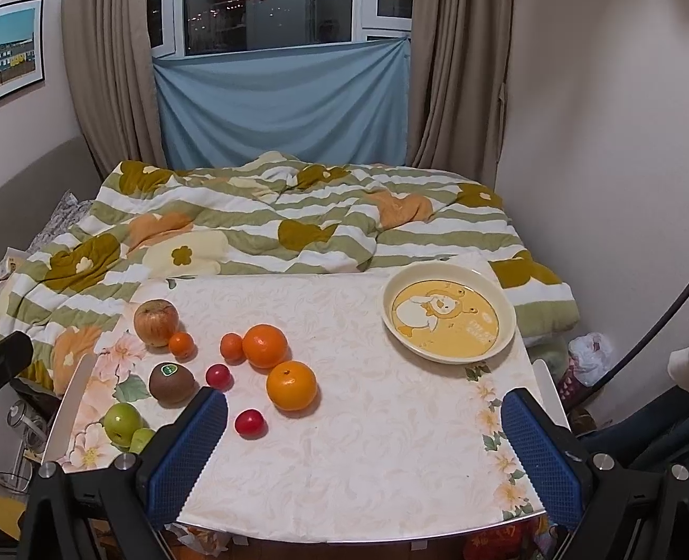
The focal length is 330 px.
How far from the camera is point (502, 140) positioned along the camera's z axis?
4.159ft

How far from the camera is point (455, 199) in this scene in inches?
44.68

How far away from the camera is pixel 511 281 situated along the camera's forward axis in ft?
2.20

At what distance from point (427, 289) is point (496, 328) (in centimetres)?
12.4

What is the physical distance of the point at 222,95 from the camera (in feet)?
4.50

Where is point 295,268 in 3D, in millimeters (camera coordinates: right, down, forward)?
(-118, -28, 774)

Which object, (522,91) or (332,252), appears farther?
(522,91)

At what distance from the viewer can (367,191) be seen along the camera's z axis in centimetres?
114.3

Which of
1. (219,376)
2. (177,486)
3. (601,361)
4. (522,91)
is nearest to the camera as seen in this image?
(177,486)

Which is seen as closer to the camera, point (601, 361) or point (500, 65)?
point (601, 361)

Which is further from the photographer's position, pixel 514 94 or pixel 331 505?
pixel 514 94

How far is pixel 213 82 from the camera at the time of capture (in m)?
1.32

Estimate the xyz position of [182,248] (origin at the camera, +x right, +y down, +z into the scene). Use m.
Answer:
(-0.478, -0.098, 0.873)

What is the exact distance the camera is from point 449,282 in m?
0.51

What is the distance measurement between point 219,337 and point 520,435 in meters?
0.43

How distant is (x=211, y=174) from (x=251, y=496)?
4.646 feet

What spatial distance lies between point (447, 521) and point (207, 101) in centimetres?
181.7

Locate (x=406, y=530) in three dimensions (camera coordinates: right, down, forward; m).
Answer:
(0.057, 0.240, 0.240)

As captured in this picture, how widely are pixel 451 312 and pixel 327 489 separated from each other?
1.000 ft

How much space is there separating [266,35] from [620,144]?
152.3 centimetres

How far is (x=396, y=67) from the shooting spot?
1.32m

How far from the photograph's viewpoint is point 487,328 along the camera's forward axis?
43.6 cm

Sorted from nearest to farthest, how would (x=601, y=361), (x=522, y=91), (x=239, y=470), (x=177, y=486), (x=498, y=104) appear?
(x=177, y=486), (x=239, y=470), (x=601, y=361), (x=522, y=91), (x=498, y=104)
